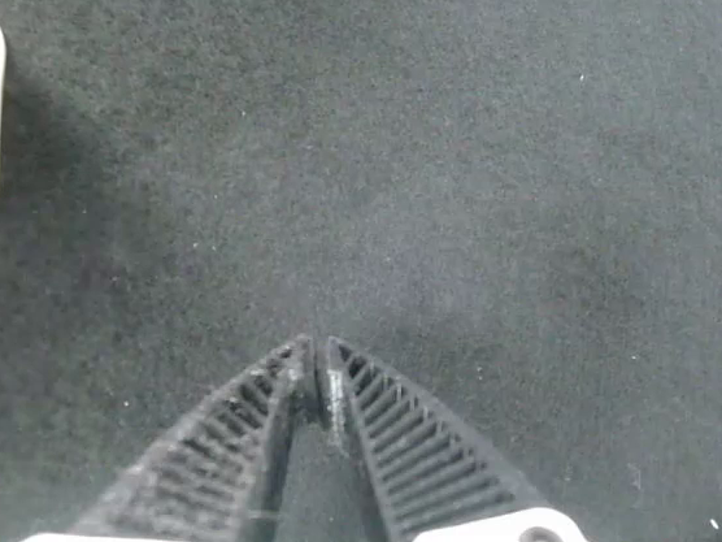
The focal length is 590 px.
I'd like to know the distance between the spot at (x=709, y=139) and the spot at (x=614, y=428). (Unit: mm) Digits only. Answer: 105
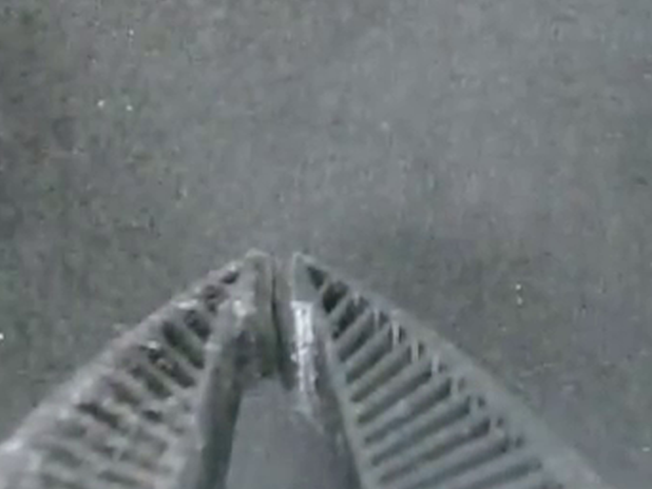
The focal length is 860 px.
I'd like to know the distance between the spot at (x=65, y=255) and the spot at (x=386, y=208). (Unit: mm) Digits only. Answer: 59
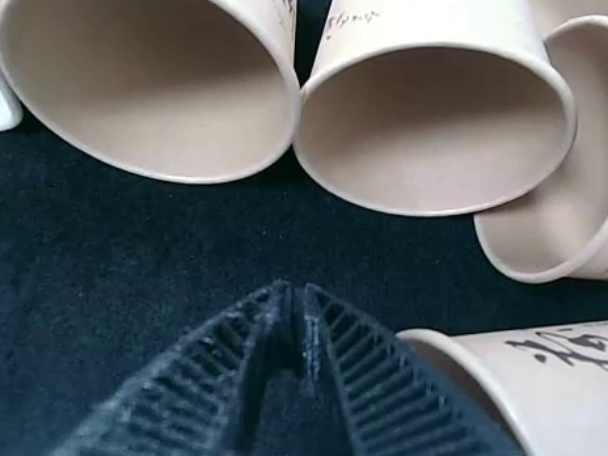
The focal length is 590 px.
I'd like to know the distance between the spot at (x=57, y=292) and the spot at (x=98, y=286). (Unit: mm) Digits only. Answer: 10
